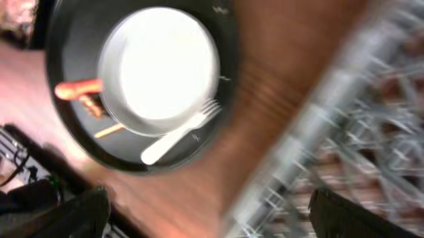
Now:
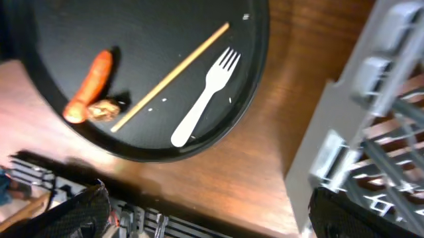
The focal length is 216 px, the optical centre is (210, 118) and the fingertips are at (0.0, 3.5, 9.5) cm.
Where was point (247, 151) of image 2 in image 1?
[197, 187]
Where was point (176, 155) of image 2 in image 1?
[139, 170]
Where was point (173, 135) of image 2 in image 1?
[143, 153]
